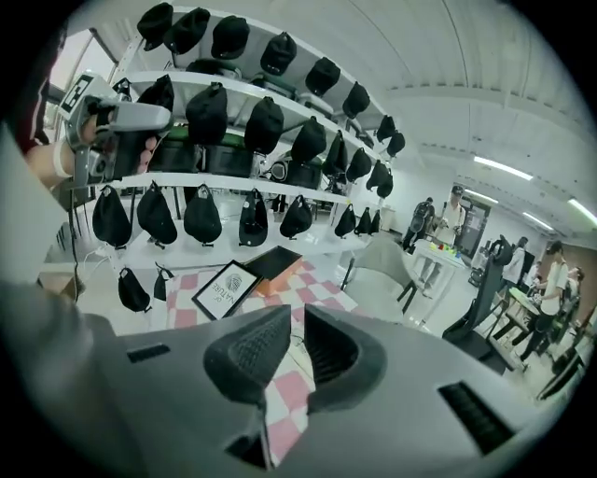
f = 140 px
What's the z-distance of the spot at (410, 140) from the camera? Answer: 239.7 cm.
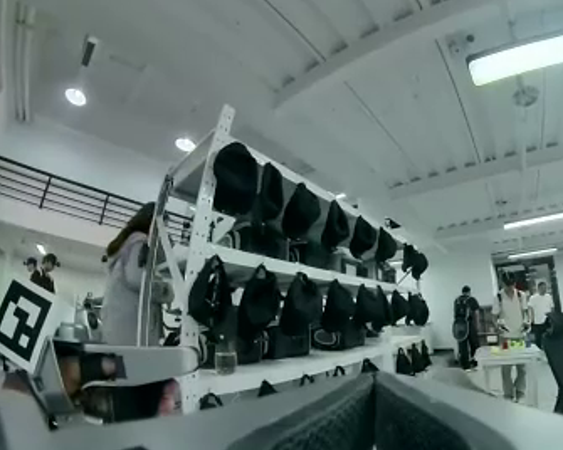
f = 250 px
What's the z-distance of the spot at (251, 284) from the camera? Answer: 87.9 cm.
